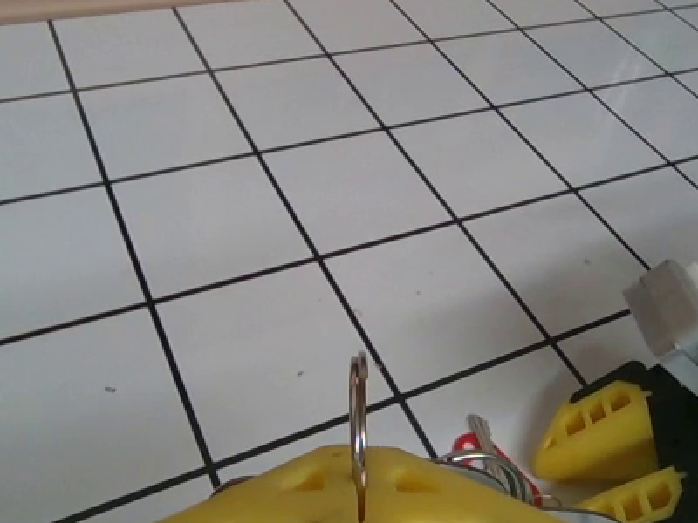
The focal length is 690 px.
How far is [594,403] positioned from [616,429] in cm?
1.7

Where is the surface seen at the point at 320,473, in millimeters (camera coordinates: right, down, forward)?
(-3, 25, 84)

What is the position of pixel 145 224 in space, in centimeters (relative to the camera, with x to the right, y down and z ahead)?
(-12.0, -2.2, 40.8)

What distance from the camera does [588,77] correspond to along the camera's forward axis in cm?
59.5

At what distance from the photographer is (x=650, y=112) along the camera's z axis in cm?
57.2

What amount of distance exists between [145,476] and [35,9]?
0.427 m

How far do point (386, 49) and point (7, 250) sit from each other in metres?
0.344

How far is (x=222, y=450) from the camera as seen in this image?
1.055 ft

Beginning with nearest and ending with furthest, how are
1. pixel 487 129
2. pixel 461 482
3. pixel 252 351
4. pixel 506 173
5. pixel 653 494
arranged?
pixel 461 482 < pixel 653 494 < pixel 252 351 < pixel 506 173 < pixel 487 129

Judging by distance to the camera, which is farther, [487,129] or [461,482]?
[487,129]

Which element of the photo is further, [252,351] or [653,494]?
[252,351]

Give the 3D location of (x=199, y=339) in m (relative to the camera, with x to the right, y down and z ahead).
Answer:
(-0.077, 0.040, 0.360)

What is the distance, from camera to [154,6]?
0.596 metres

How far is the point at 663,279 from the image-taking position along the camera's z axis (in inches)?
10.36

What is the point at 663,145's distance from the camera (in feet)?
1.782

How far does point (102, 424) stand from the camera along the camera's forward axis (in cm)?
32.1

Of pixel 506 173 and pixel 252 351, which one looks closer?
pixel 252 351

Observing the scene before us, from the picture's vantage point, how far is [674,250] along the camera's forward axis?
461mm

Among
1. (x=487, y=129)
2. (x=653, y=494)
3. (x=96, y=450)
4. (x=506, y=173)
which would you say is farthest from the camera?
(x=487, y=129)

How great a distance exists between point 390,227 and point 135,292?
0.159 metres

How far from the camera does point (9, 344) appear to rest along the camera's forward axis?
342 millimetres

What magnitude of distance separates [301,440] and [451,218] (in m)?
0.185

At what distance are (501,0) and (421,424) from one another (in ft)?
1.583
